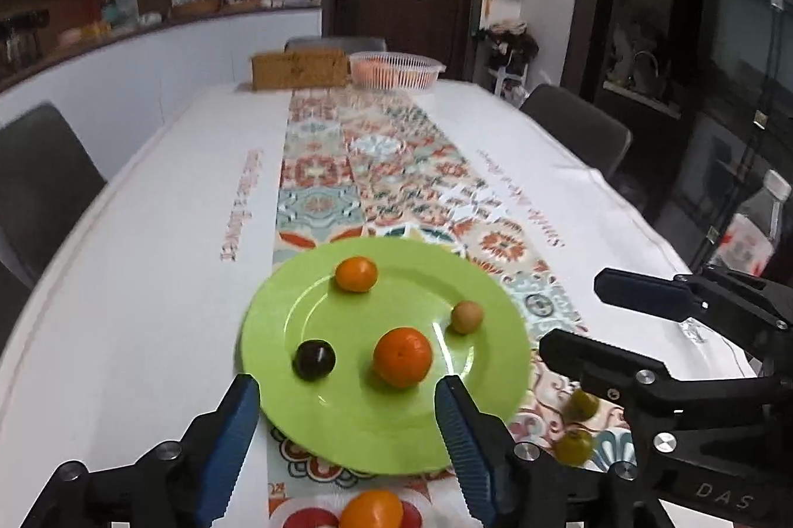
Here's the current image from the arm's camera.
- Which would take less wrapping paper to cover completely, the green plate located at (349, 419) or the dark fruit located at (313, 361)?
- The dark fruit.
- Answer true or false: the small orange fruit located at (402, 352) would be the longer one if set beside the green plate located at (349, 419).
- False.
